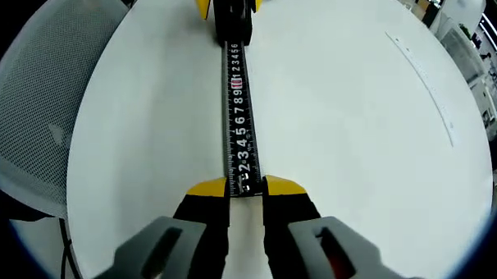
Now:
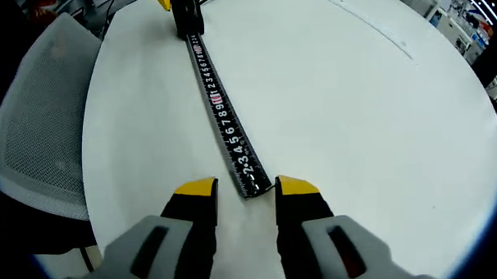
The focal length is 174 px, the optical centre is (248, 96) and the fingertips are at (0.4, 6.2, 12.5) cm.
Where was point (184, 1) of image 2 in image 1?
[230, 0]
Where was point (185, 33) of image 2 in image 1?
[224, 39]
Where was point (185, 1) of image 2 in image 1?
[231, 0]
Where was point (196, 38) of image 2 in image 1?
[237, 47]
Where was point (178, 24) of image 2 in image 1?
[217, 24]
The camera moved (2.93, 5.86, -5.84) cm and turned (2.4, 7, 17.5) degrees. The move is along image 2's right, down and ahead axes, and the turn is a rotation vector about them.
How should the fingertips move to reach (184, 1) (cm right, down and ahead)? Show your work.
In image 1: (230, 0)
Lens distortion: too large to triangulate
Depth by eye ~ 23.5 cm
Right of the camera ~ -10.2 cm
Down from the camera ~ -15.3 cm
Offset = (right, down, depth) - fingertips = (-10.2, -15.3, 23.5) - (0.4, 6.2, 12.5) = (-10.6, -21.5, 11.0) cm
Between the fingers? no
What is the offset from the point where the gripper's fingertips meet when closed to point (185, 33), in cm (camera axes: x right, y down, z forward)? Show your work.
In image 1: (224, 39)
Lens distortion: too large to triangulate
Depth by eye ~ 26.2 cm
Right of the camera ~ -10.4 cm
Down from the camera ~ -10.6 cm
Offset = (right, down, depth) - fingertips = (-10.4, -10.6, 26.2) - (0.4, 6.2, 12.5) = (-10.8, -16.8, 13.7) cm
Between the fingers? no
